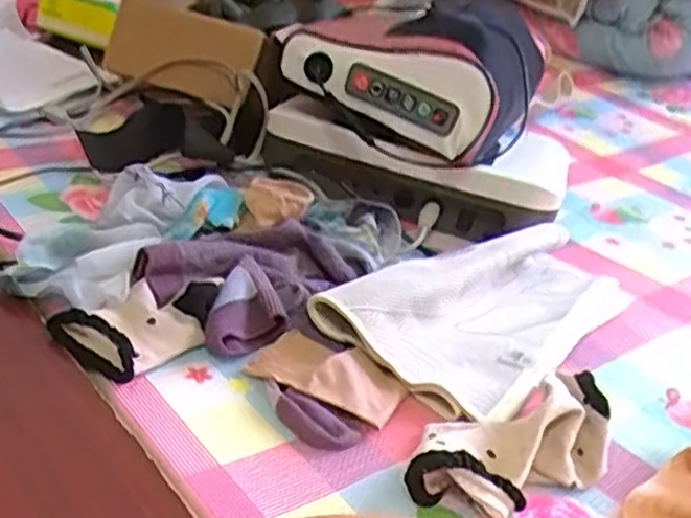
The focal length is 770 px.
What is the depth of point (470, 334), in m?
0.601
